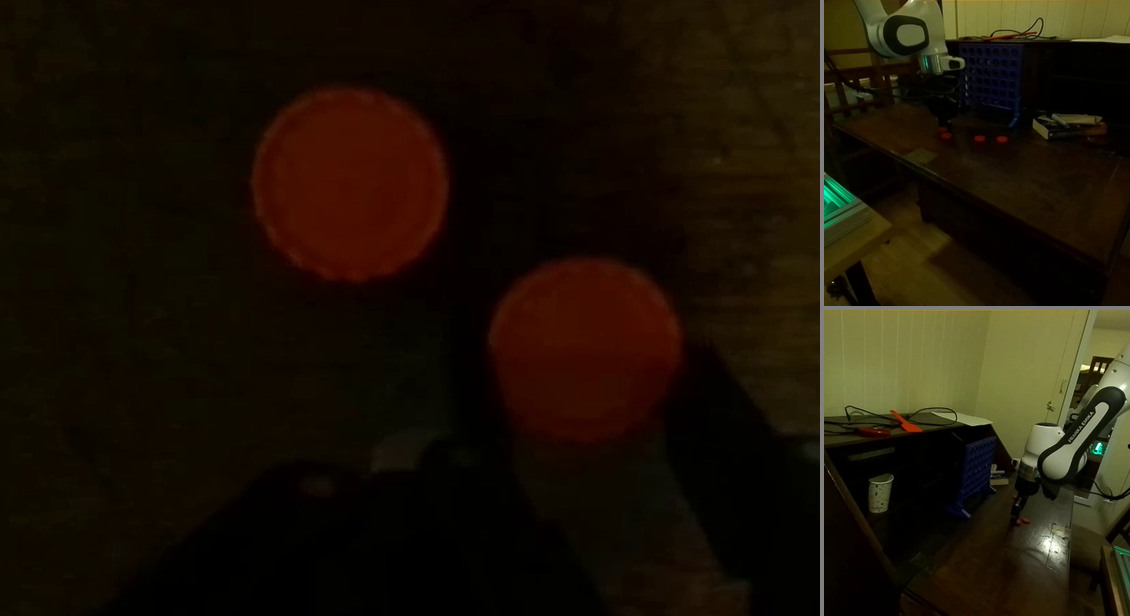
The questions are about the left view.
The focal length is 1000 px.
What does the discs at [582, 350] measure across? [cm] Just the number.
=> 2.9
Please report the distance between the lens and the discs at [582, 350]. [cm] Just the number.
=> 15.1
